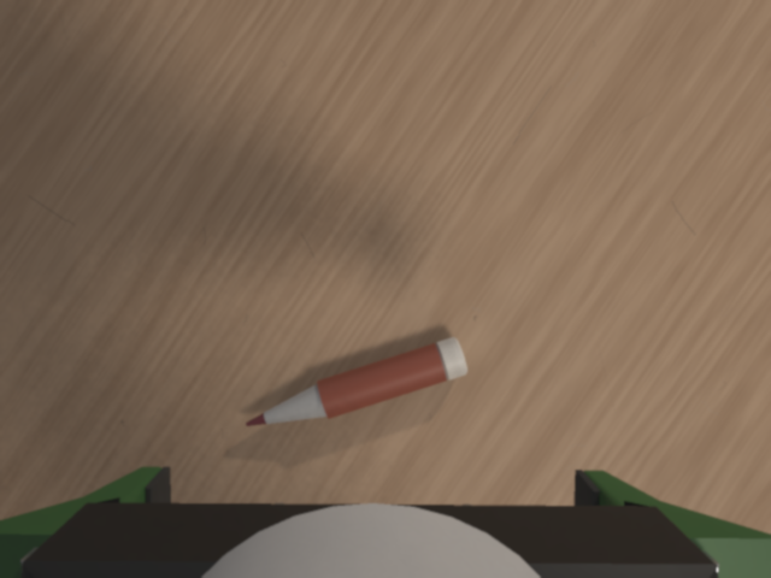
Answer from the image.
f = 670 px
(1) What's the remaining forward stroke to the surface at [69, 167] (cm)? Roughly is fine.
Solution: about 12 centimetres
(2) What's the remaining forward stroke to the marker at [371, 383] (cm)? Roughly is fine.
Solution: about 10 centimetres
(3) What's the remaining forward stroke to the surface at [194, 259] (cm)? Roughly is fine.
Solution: about 11 centimetres
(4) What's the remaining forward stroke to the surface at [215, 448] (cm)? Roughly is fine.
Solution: about 11 centimetres
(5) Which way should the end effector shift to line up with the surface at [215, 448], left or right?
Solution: left
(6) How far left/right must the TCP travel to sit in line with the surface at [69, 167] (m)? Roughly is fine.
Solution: left 0.13 metres
